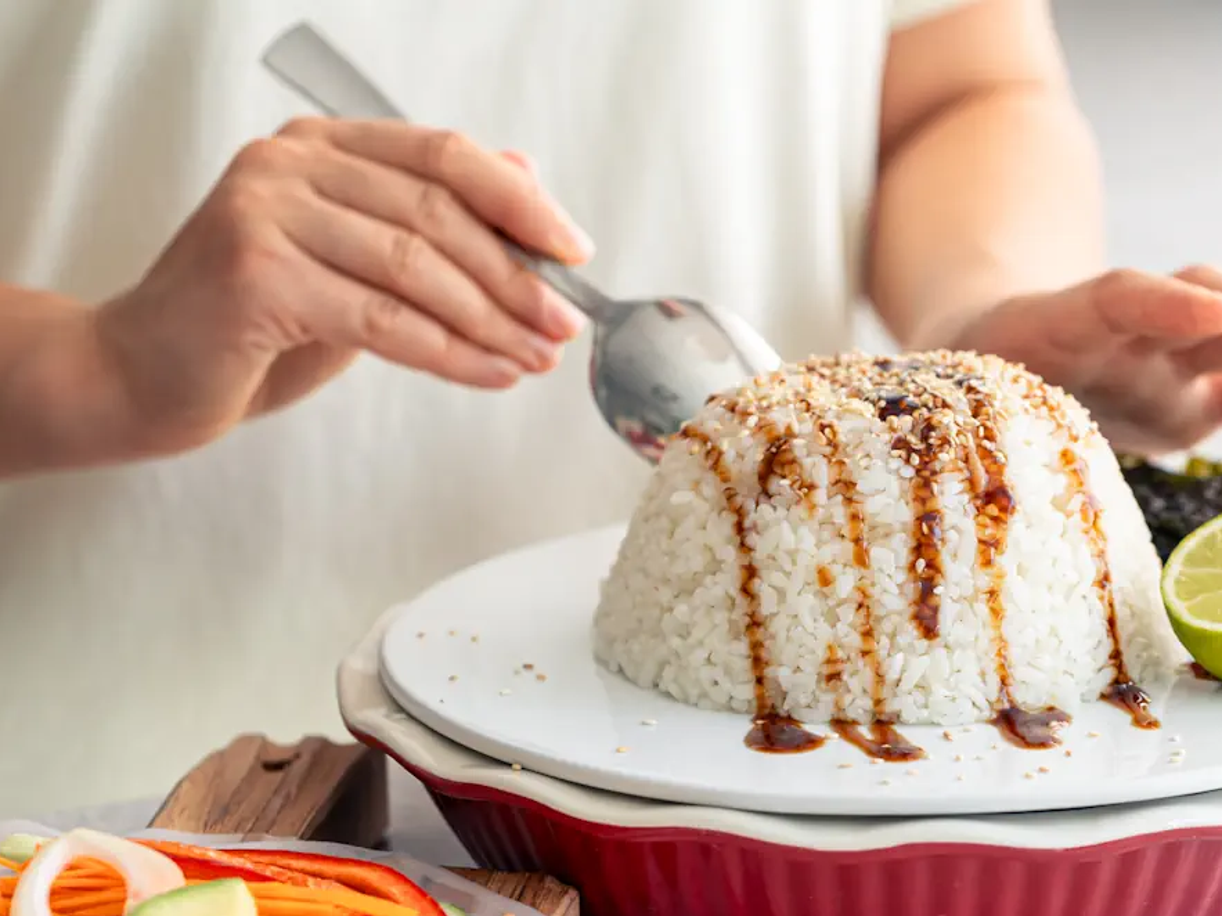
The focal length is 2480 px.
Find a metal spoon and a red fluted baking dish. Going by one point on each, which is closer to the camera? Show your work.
Metal spoon: pixel (630, 332), depth ≈ 77.4 cm
Red fluted baking dish: pixel (903, 868), depth ≈ 56.6 cm
Compare the depths: 56.6 < 77.4
Closer: red fluted baking dish
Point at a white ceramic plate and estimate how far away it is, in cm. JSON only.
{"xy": [885, 837], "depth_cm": 55.6}
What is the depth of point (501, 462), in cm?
97.1
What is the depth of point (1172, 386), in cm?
75.9
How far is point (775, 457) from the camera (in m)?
0.656
